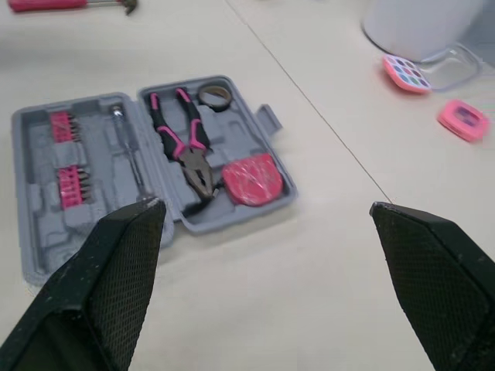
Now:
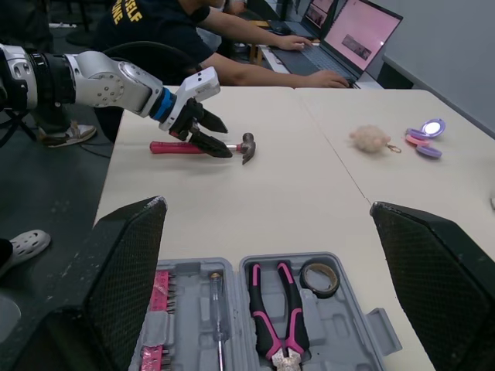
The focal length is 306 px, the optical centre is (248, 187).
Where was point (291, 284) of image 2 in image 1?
[188, 103]
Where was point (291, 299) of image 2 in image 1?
[190, 115]
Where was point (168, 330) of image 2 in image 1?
[78, 154]
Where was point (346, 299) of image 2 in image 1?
[240, 108]
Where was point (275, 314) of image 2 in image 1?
[178, 128]
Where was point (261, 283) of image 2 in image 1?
[160, 107]
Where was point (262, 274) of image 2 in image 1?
[161, 101]
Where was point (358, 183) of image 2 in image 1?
[247, 21]
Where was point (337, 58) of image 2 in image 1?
out of view
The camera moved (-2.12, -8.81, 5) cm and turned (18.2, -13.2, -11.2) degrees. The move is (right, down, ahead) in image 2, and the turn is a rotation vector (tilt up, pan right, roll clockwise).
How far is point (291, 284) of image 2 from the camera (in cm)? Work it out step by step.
Match in image 1: (188, 103)
Lens distortion: small
With the camera's turn undone = (188, 103) rotated by (-18.2, 13.2, 11.2) degrees = (268, 200)
Parallax in y = 200 − 284 = -84 px
Pixels from centre = 200 − 187 = 13 px
Depth = (focal length × move down − pixels from centre × move ahead) ÷ parallax = (306 × (-8.81) − 13 × 5) ÷ (-84) = (-2695.86 − 65) ÷ (-84) = -2760.86 ÷ (-84) = 32.9 cm
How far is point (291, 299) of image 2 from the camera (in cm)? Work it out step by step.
Match in image 1: (190, 115)
Lens distortion: small
With the camera's turn undone = (190, 115) rotated by (-18.2, 13.2, 11.2) degrees = (267, 211)
Parallax in y = 211 − 299 = -88 px
Pixels from centre = 211 − 187 = 24 px
Depth = (focal length × move down − pixels from centre × move ahead) ÷ parallax = (306 × (-8.81) − 24 × 5) ÷ (-88) = (-2695.86 − 120) ÷ (-88) = -2815.86 ÷ (-88) = 32.0 cm
